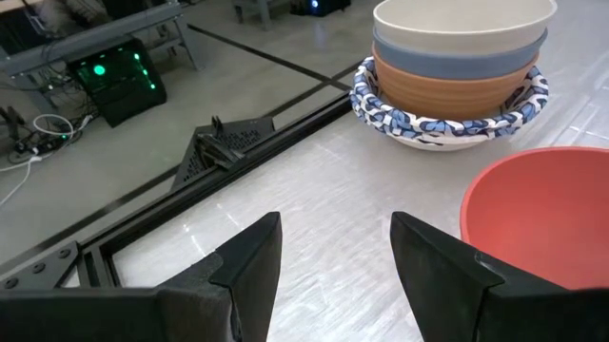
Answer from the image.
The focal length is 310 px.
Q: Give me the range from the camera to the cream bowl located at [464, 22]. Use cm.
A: 32.8 centimeters
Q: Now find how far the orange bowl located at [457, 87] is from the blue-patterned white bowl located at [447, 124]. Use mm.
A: 32 millimeters
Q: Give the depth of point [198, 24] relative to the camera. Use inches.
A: 132.2 inches
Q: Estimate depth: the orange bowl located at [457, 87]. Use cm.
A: 25.6 centimeters
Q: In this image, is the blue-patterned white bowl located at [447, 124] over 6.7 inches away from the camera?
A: yes
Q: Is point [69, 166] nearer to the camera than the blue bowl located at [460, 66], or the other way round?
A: the blue bowl located at [460, 66]
